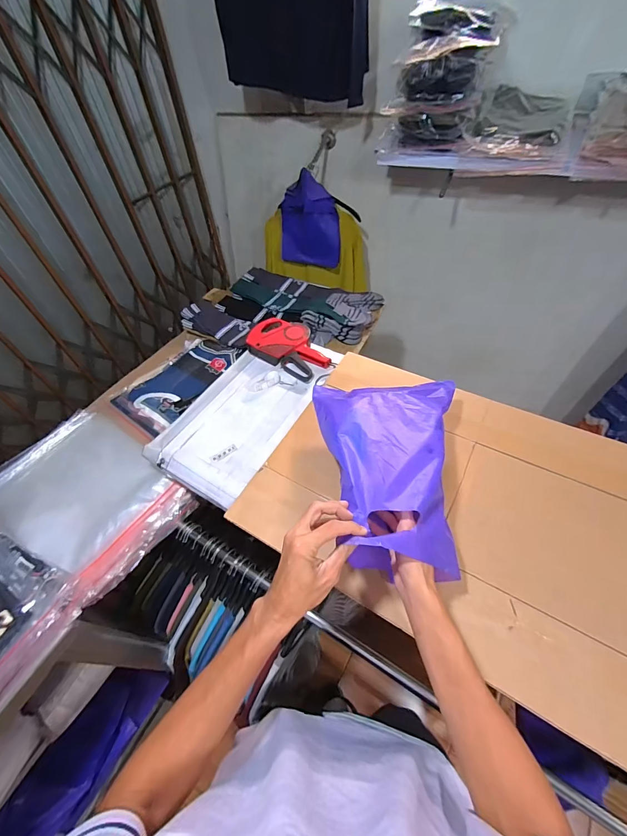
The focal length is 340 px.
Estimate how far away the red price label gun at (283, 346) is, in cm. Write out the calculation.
Edges: (254, 325), (329, 367)
True span ≈ 22.3 cm
Span in pixels = √((329 − 254)² + (367 − 325)²) = 86 px
Distance = focal length × true span ÷ span in pixels = 340 × 22.3 ÷ 86 = 88.2 cm
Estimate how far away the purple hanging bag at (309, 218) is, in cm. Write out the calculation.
Edges: (305, 167), (309, 266)
True span ≈ 40.2 cm
Span in pixels = √((309 − 305)² + (266 − 167)²) = 99 px
Distance = focal length × true span ÷ span in pixels = 340 × 40.2 ÷ 99 = 138.1 cm
